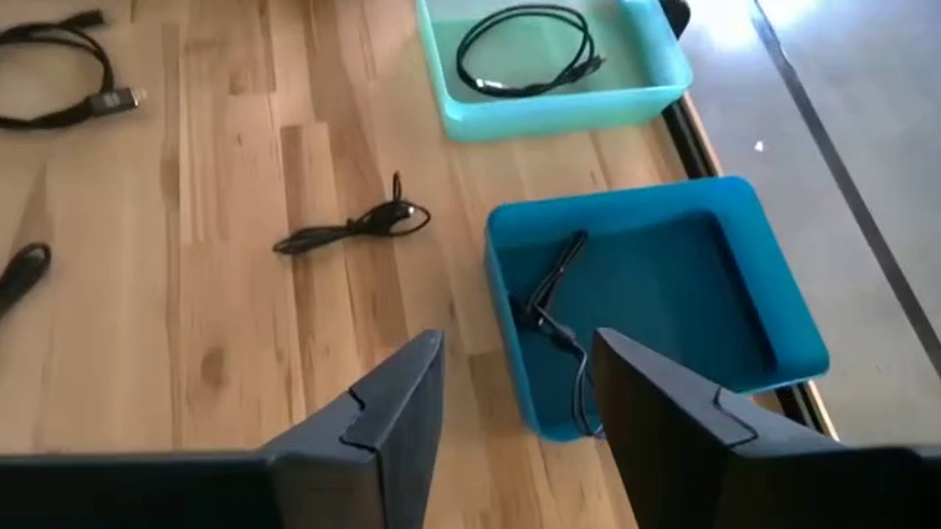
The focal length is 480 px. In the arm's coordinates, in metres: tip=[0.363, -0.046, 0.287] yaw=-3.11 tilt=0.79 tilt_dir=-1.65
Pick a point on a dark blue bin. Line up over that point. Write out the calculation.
Dark blue bin: pixel (690, 294)
Spot straight below the gripper: (450, 443)
Gap right in the image ≈ 0.227 m
Gap up in the image ≈ 0.137 m
Image right, in the arm's axes = (cos(yaw), sin(yaw)) = (cos(-3.11), sin(-3.11)) = (-1.000, -0.032)
Image up, in the arm's axes = (-sin(yaw), cos(yaw)) = (0.032, -1.000)
Move = gap right × image right + gap up × image up = 0.227 × (-1.000, -0.032) + 0.137 × (0.032, -1.000) = (-0.223, -0.144) m
New position = tip + move = (0.363, -0.046) + (-0.223, -0.144) = (0.140, -0.190) m
Distance to move = √((-0.223)² + (-0.144)²) = 0.265 m
Already lined up (within 0.02 m)? 0.265 ≥ 0.02, so no
